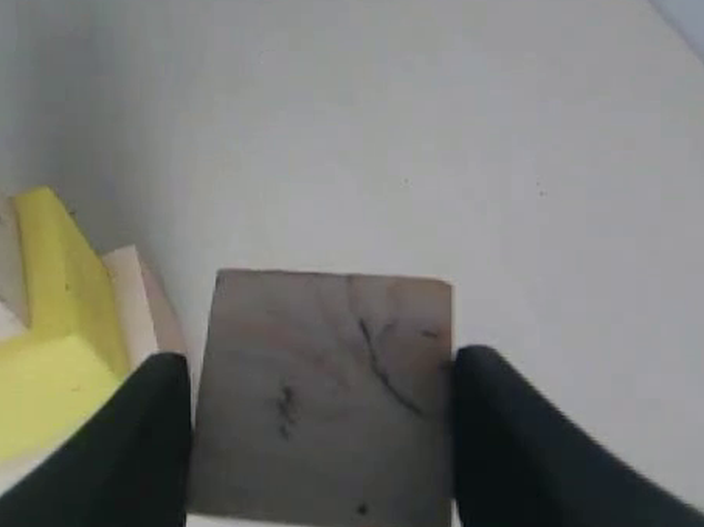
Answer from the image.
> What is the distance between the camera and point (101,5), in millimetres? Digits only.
510
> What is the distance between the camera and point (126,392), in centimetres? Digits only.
10.2
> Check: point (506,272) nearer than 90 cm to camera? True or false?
true
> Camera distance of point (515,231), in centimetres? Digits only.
40.0
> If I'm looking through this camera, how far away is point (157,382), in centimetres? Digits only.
10.5
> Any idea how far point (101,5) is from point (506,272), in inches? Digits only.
13.1
